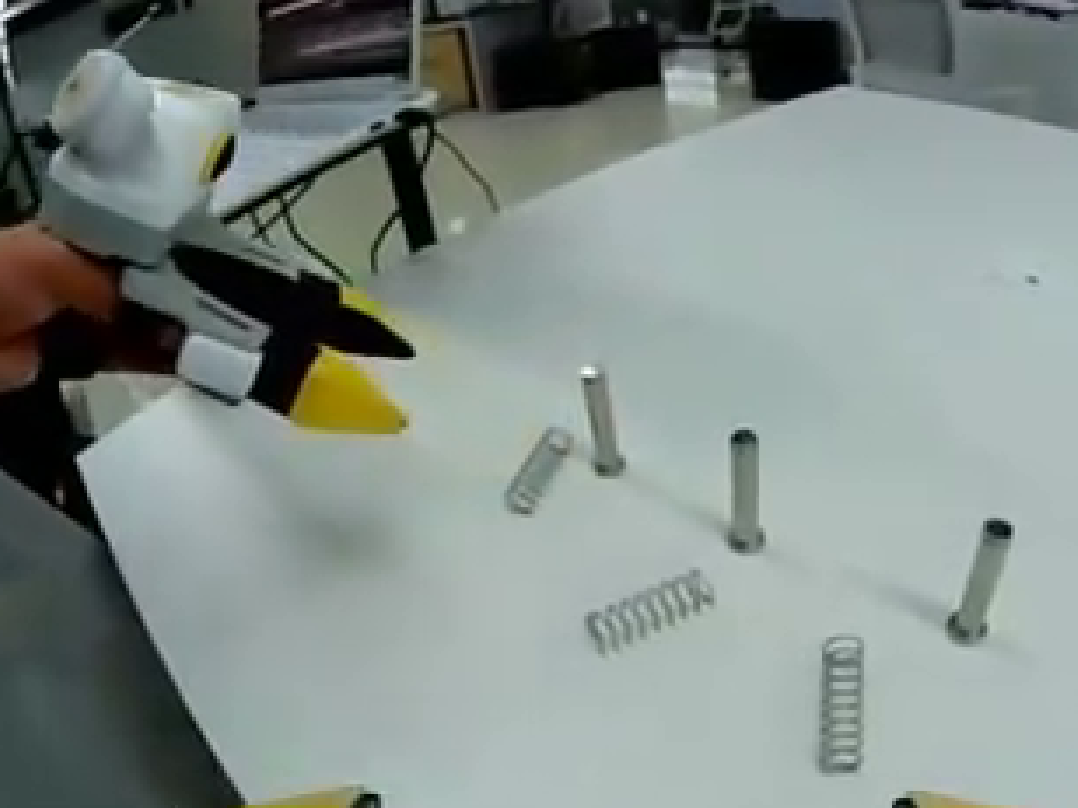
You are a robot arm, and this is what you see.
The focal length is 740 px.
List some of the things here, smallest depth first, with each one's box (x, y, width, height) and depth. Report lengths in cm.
1. metal spring: [819, 637, 45, 136], 26.0 cm
2. metal pin: [948, 518, 67, 126], 26.1 cm
3. metal spring: [584, 570, 134, 84], 30.5 cm
4. metal pin: [728, 430, 38, 123], 31.9 cm
5. metal pin: [581, 367, 45, 112], 36.9 cm
6. metal spring: [504, 427, 70, 87], 37.0 cm

